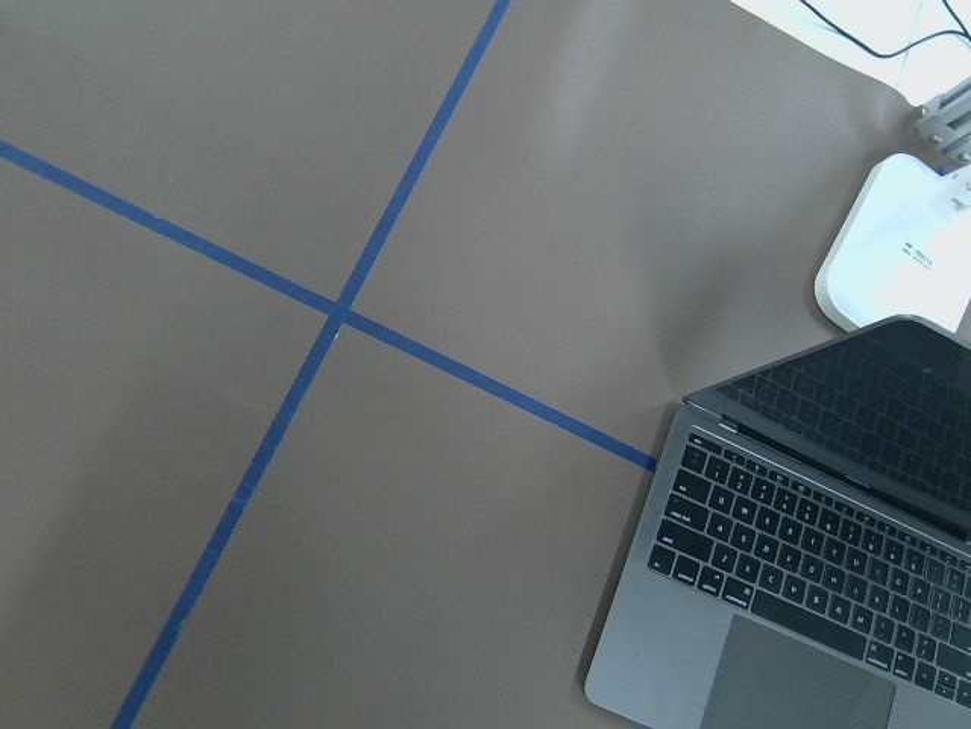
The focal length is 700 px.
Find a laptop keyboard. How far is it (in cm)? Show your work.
Location: (753, 538)
Edges: (802, 634), (857, 509)
Size in the image = √((857 - 802)² + (634 - 509)²) = 137 px
Physical size ≈ 10.2 cm
Distance from the camera = focal length × physical size / size in the image = 700 × 10.2 / 137 = 52.1 cm
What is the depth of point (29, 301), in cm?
43.9
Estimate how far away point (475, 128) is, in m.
0.526
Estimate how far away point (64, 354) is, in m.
0.437
